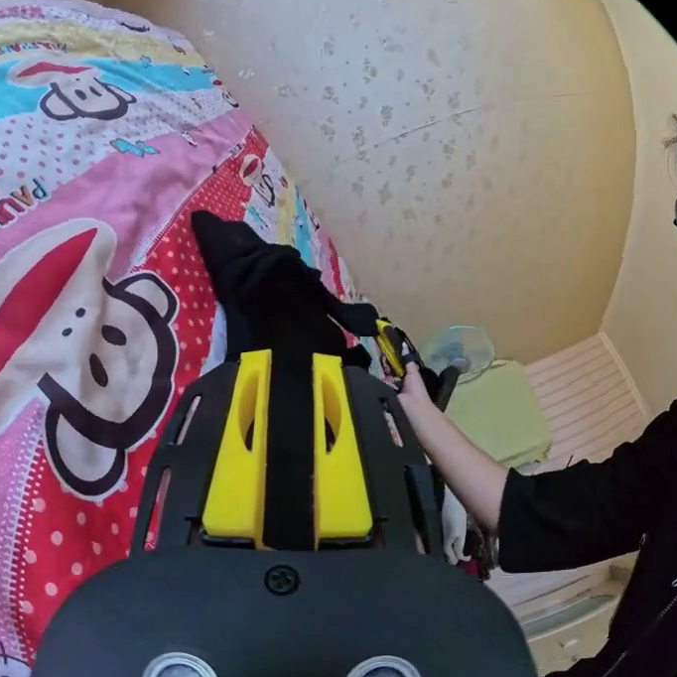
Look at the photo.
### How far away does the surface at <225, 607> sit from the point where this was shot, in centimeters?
About 3.4 cm.

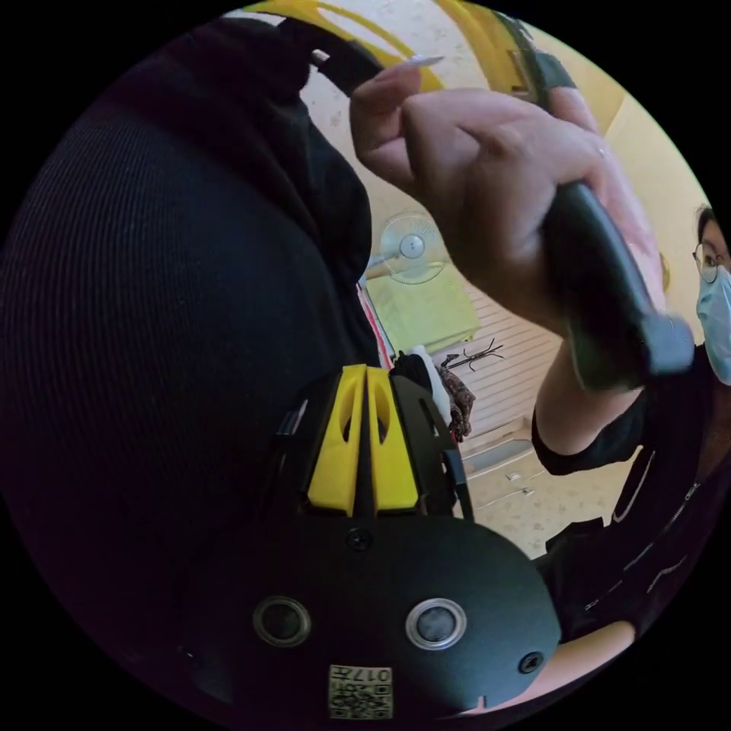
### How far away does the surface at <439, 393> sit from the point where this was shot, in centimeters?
About 77.6 cm.

